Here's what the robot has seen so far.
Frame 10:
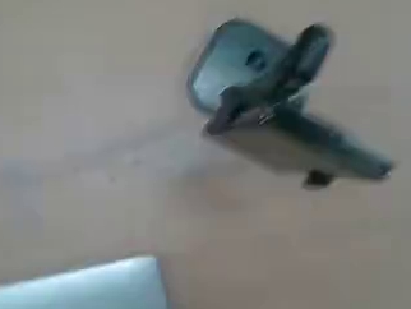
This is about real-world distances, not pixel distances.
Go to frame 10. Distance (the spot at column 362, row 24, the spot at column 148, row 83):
28.1 cm
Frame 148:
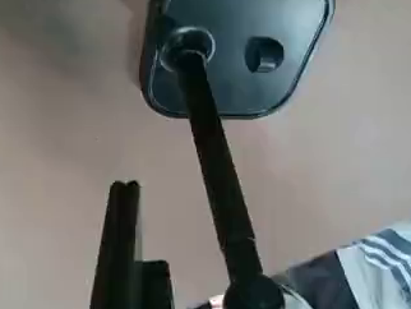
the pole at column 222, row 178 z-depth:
26.1 cm
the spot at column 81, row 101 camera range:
36.8 cm
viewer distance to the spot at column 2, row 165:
39.7 cm
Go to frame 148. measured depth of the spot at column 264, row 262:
64.1 cm
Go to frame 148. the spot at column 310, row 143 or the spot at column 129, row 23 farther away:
the spot at column 310, row 143
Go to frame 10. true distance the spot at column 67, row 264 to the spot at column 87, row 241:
3.8 cm
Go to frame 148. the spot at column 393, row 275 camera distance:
81.6 cm
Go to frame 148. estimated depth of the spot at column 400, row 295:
80.9 cm
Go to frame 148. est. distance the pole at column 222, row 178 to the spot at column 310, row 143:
23.4 cm
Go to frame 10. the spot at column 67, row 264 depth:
59.5 cm
